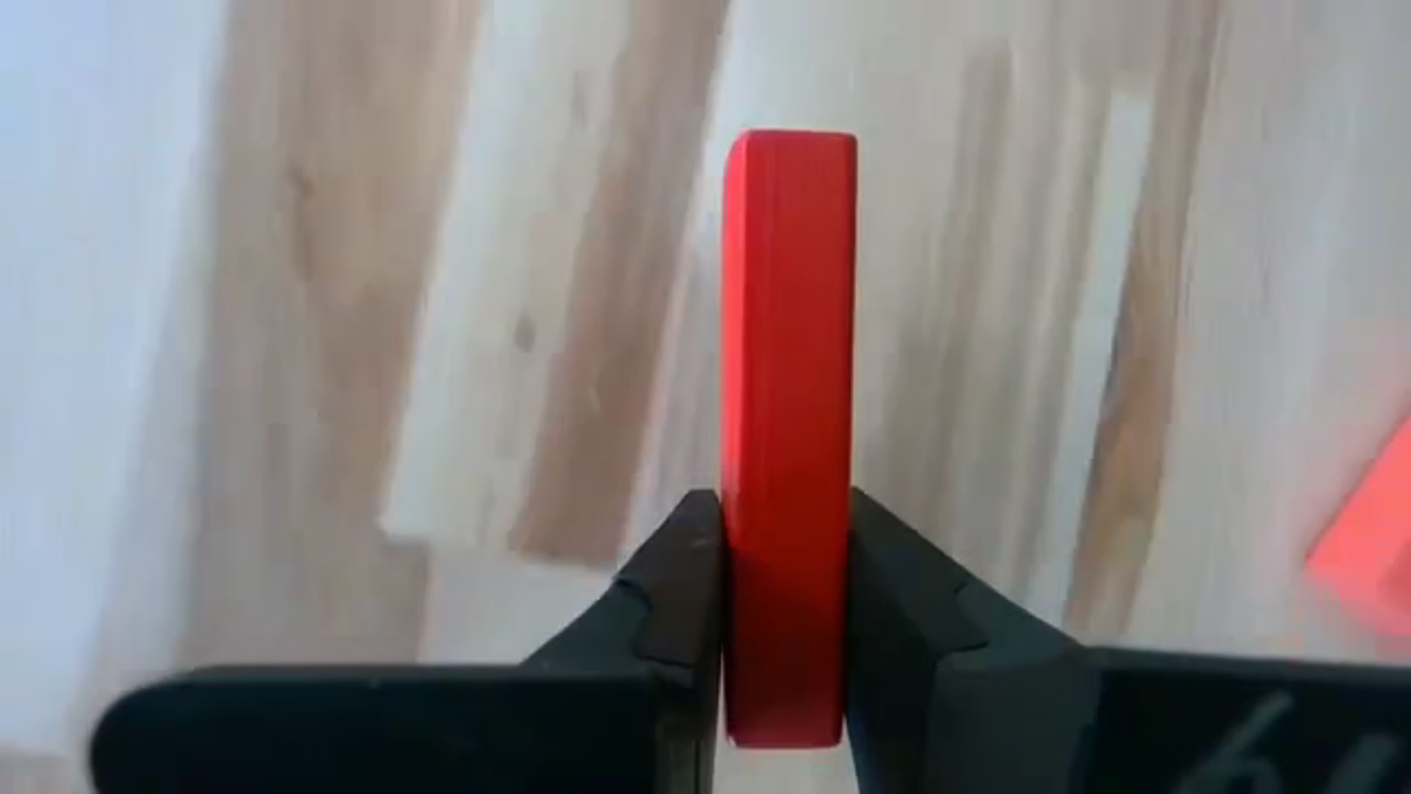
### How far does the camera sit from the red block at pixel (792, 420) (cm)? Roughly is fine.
8cm.

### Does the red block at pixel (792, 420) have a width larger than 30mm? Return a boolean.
False

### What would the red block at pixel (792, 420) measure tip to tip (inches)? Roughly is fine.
3in.

